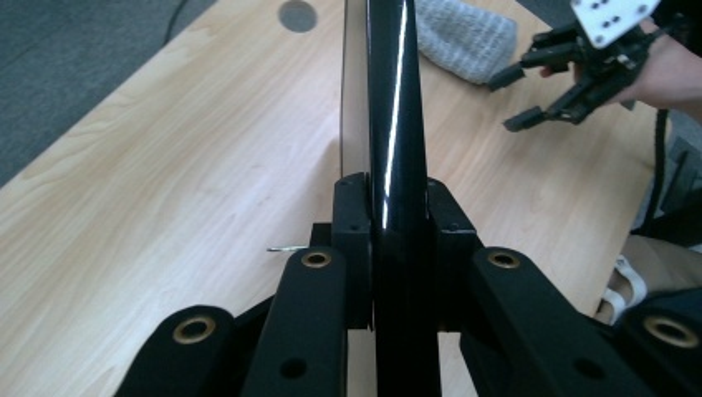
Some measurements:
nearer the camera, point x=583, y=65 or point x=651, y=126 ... Point x=583, y=65
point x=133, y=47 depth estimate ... 108.1 centimeters
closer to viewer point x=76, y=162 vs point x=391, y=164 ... Point x=391, y=164
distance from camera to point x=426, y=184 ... 8.9 centimeters
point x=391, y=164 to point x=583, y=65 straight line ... 36.9 centimeters
